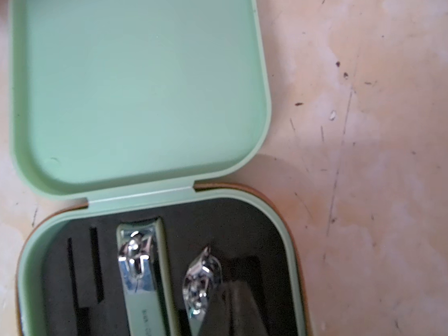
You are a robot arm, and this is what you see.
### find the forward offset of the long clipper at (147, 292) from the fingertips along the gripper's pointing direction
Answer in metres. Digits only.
0.012

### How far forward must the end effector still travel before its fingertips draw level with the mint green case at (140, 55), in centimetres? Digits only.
6.8

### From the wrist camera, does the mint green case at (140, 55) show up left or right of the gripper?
left

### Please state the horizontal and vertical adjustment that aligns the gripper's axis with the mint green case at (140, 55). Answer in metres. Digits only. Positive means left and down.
0.040, -0.071

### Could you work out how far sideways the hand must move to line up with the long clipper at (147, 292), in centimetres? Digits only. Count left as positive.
3.2

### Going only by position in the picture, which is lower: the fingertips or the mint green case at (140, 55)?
the fingertips

